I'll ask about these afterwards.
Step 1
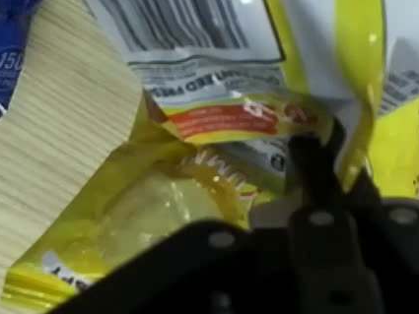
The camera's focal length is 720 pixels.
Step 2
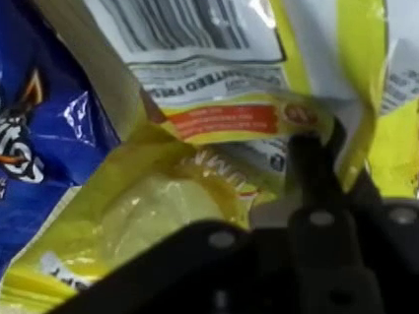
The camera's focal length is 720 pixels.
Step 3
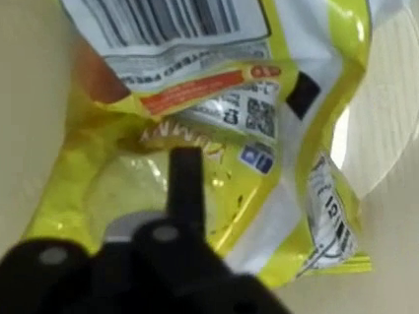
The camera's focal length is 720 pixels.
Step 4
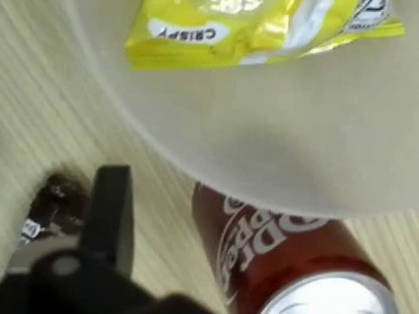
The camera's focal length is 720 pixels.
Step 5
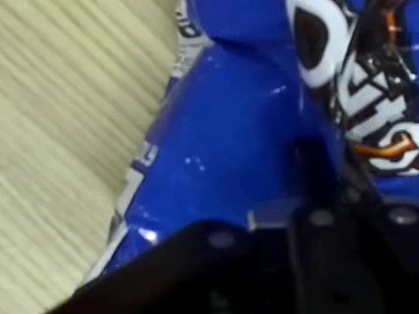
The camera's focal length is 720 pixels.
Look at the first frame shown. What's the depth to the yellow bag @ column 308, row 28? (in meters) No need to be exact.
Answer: 0.14 m
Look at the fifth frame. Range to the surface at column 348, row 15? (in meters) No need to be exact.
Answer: 0.14 m
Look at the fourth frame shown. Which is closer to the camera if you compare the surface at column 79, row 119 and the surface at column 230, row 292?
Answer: the surface at column 230, row 292
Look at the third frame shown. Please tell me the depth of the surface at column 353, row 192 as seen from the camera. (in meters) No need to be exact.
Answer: 0.24 m
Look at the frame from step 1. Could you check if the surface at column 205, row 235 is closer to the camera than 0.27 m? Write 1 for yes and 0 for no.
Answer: 1
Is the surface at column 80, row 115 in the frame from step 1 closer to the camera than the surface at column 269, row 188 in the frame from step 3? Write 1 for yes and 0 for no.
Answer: 0
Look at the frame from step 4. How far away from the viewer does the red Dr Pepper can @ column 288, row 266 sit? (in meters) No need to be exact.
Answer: 0.25 m
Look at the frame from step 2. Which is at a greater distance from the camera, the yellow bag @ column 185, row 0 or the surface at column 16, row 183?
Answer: the surface at column 16, row 183
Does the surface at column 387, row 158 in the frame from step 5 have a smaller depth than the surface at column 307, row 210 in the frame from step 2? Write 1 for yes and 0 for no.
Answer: 0
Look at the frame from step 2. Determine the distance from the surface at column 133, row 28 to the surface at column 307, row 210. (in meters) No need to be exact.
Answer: 0.05 m
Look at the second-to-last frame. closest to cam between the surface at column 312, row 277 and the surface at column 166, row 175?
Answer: the surface at column 312, row 277
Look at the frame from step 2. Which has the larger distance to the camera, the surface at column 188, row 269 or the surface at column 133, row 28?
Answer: the surface at column 133, row 28
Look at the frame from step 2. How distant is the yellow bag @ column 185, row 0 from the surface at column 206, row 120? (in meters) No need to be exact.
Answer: 0.04 m
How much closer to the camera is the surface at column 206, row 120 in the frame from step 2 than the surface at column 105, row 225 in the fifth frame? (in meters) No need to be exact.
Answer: 0.05 m
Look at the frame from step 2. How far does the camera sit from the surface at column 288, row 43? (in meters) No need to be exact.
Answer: 0.14 m
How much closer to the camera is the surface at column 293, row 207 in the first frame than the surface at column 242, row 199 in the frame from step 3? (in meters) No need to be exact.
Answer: 0.04 m
